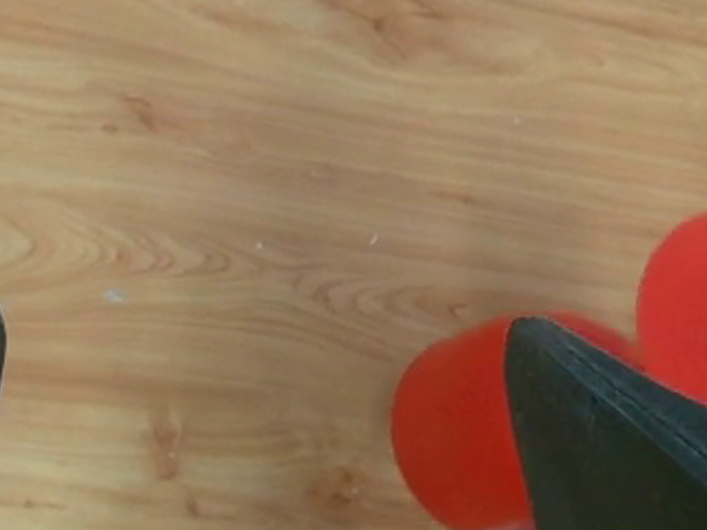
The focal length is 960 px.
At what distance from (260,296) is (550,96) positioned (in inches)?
9.01

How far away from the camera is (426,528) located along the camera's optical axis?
484mm

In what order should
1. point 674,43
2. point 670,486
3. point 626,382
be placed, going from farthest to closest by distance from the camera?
point 674,43, point 626,382, point 670,486

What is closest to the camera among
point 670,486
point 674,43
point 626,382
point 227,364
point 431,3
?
point 670,486

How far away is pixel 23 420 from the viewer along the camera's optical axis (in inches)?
17.43

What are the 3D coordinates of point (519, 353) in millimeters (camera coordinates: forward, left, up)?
(147, -24, -13)

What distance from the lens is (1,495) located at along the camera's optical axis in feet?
1.408

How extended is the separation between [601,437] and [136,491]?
369 millimetres

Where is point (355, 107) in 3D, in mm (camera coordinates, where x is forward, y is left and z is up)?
(553, 0, 91)

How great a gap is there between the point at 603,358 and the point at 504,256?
42.6cm

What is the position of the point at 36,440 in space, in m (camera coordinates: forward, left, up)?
(0.441, 0.150, -0.082)

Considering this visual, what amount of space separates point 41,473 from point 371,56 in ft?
0.984

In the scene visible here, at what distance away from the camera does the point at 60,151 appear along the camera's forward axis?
49.1cm

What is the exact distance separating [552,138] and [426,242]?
0.112 metres

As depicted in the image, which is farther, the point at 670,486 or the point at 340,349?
the point at 340,349

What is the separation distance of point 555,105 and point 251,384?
0.260 meters

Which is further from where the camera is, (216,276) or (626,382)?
(216,276)

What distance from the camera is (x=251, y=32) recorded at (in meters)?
0.550

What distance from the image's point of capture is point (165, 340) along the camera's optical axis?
476mm

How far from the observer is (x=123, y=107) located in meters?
0.510

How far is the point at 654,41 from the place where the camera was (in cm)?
63.6

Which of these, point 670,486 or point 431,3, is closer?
point 670,486

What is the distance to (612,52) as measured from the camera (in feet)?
2.041
